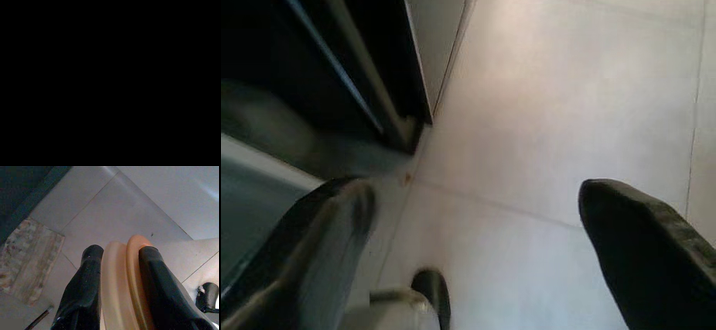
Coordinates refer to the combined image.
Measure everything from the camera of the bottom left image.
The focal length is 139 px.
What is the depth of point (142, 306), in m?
0.062
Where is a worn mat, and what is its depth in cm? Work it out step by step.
Position in the image: (27, 258)
Edge pixels: (10, 294), (41, 223)
Size in the image = √((41 - 10)² + (294 - 223)²) = 77 px
Physical size ≈ 41.6 cm
Distance = focal length × physical size / size in the image = 139 × 41.6 / 77 = 75.1 cm
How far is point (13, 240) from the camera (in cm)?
73.5
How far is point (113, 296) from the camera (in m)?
0.063
